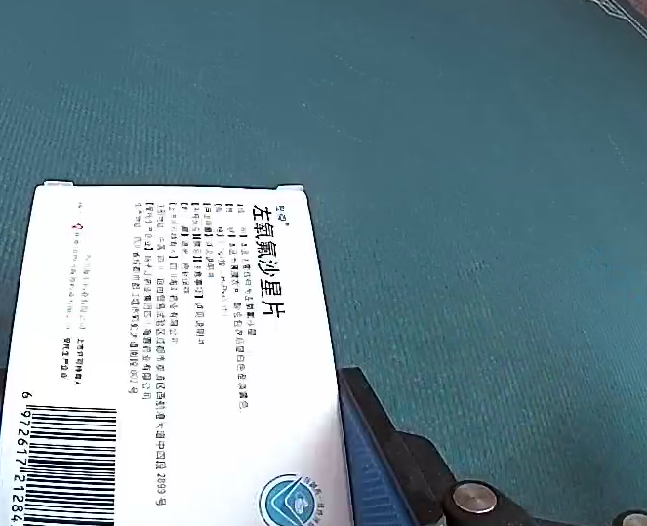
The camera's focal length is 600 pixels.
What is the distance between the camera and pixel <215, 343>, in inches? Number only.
4
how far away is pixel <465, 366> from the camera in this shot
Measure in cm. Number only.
19
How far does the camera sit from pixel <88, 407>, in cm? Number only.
10
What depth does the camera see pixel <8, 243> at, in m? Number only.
0.17
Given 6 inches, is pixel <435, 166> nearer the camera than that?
Nope
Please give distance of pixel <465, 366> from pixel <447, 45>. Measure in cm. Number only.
22
